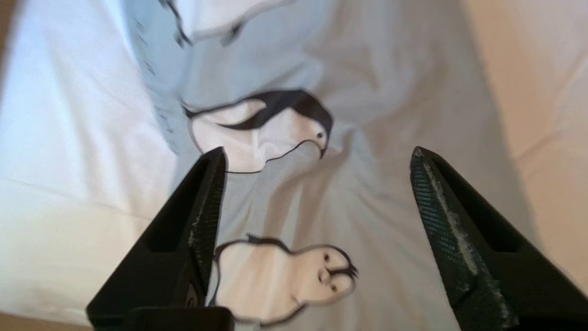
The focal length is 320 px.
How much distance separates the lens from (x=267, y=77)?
0.857 feet

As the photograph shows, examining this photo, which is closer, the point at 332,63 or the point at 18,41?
the point at 332,63

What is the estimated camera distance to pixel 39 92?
0.416 meters

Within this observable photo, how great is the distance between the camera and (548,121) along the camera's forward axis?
0.420 meters

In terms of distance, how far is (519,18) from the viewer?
1.447 ft

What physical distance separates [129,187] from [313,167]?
0.867 ft

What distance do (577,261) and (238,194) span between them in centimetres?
42.5

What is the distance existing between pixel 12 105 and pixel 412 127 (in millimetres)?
484

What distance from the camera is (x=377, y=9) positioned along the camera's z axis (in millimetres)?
262

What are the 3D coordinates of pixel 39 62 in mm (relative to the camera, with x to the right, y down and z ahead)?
(-335, -136, 424)

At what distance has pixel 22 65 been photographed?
1.380 ft

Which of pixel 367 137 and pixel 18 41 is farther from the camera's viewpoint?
pixel 18 41

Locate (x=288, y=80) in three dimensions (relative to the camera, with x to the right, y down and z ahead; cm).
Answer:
(-0.4, -6.6, 25.3)

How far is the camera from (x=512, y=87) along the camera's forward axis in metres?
0.427

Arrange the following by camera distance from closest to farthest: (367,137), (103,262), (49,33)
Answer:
(367,137)
(103,262)
(49,33)

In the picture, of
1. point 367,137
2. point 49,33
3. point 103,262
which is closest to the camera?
point 367,137

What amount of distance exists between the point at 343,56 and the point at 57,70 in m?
0.387

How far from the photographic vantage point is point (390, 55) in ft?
0.838

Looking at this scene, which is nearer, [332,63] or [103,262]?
[332,63]

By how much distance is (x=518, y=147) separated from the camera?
41.4 cm

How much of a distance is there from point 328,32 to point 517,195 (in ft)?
1.074

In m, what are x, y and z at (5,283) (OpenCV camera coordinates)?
(-0.363, 0.149, 0.402)

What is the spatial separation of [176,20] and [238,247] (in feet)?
0.724
